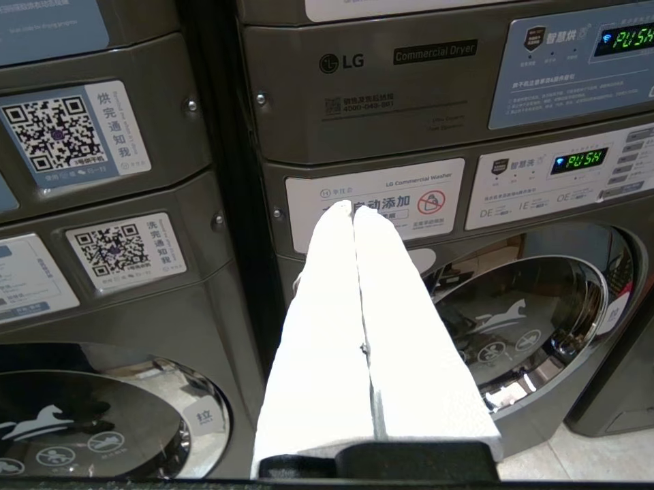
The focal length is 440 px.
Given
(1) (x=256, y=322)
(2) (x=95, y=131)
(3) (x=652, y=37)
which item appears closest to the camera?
(2) (x=95, y=131)

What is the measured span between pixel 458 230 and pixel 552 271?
0.807ft

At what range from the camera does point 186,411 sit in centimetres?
67.5

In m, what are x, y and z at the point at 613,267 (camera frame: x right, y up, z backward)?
(0.457, -0.037, -0.723)

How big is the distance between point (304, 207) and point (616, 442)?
1.214 meters

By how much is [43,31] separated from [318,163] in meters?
0.247

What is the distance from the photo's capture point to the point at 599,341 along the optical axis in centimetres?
87.1

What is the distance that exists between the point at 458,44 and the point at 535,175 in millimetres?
202

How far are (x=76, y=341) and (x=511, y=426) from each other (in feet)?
3.020

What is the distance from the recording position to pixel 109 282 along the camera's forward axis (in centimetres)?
47.7

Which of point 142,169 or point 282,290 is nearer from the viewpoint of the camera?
point 142,169

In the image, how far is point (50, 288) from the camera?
0.453 metres

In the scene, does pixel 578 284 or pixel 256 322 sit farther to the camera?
pixel 578 284

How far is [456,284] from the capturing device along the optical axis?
63.9cm

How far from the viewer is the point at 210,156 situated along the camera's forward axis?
44.9cm

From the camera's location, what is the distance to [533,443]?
3.847ft

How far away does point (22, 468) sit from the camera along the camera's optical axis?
65.9 centimetres

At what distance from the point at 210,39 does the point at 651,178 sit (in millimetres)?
563

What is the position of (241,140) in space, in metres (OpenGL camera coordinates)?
(-0.090, 0.110, -0.467)

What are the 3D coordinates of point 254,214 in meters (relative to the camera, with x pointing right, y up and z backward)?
(-0.087, 0.037, -0.530)

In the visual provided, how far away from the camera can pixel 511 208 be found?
1.790ft

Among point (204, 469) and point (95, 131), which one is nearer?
point (95, 131)

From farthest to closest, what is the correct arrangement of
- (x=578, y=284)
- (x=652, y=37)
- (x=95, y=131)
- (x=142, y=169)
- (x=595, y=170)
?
(x=578, y=284) > (x=595, y=170) > (x=652, y=37) > (x=142, y=169) > (x=95, y=131)
